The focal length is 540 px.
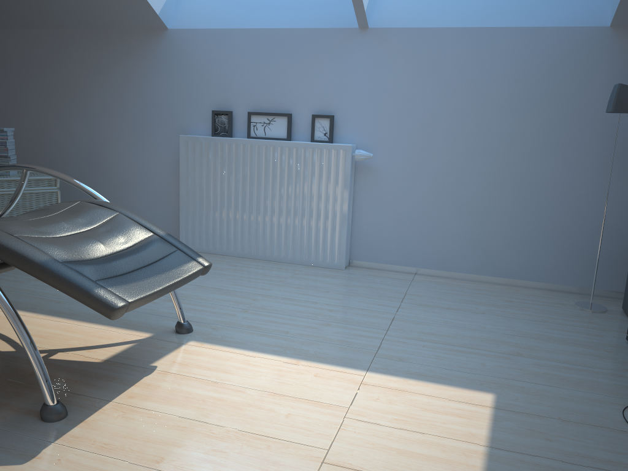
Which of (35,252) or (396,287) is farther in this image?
(396,287)

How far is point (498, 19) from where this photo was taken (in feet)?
10.2

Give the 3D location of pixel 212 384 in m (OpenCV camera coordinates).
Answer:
(-0.36, 0.52, 1.90)

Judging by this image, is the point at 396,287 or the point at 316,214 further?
the point at 316,214

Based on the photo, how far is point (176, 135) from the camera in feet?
12.6

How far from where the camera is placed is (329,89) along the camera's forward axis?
3448 millimetres

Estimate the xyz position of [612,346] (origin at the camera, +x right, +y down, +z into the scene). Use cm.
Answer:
(133, 49, 243)

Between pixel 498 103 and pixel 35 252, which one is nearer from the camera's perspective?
pixel 35 252

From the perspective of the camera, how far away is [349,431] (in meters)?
1.65

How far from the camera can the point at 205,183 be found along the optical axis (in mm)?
3686

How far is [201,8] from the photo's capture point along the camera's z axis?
370 centimetres

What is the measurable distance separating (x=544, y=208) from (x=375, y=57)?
53.5 inches

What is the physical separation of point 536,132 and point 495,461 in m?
2.17

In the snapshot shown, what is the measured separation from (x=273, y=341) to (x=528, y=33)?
2237mm

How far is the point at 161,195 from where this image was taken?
3947mm

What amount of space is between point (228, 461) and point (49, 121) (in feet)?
11.5

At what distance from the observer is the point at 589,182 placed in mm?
3104

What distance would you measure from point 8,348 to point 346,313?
147 cm

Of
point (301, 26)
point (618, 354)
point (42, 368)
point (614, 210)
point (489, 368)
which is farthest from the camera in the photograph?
point (301, 26)

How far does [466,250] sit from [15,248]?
2528 millimetres

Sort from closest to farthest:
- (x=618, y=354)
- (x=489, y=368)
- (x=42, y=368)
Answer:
(x=42, y=368) < (x=489, y=368) < (x=618, y=354)

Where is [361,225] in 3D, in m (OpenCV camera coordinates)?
(0.31, -0.06, 3.54)

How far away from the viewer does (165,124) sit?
12.6 feet
